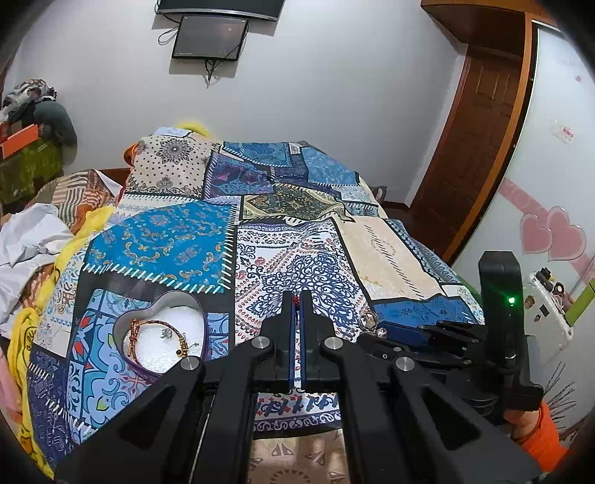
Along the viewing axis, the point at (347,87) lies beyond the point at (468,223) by 29.2 cm.
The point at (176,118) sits 111.8 cm from the camera.
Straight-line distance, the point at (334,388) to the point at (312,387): 0.8 cm.
